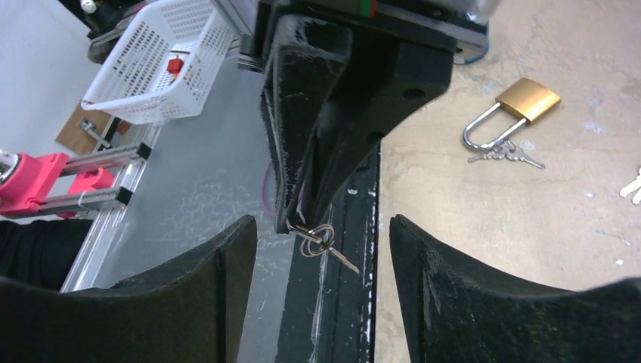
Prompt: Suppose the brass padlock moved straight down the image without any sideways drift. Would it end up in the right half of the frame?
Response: yes

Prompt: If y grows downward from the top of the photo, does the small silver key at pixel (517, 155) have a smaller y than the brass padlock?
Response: no

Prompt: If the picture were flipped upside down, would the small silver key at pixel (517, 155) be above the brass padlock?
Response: yes

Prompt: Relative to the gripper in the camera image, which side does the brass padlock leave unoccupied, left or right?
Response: left

